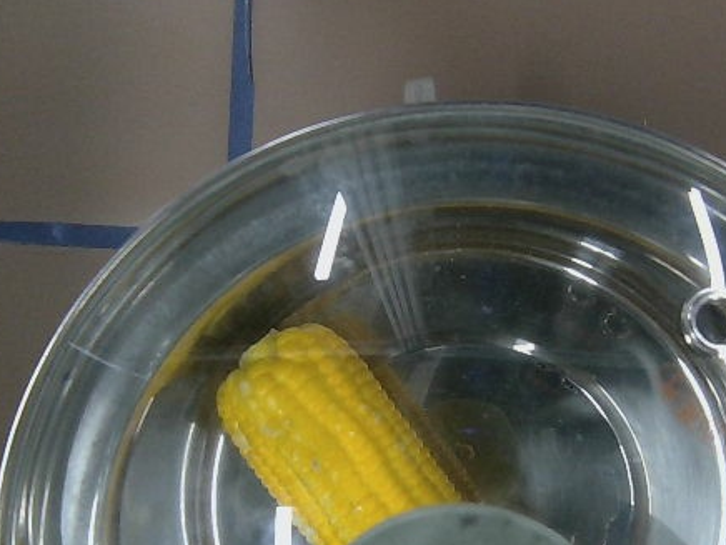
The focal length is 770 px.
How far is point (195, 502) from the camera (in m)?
0.257
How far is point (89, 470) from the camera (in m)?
0.219
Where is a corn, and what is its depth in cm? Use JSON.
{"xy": [307, 412], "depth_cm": 24.1}
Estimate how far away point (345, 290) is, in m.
0.244
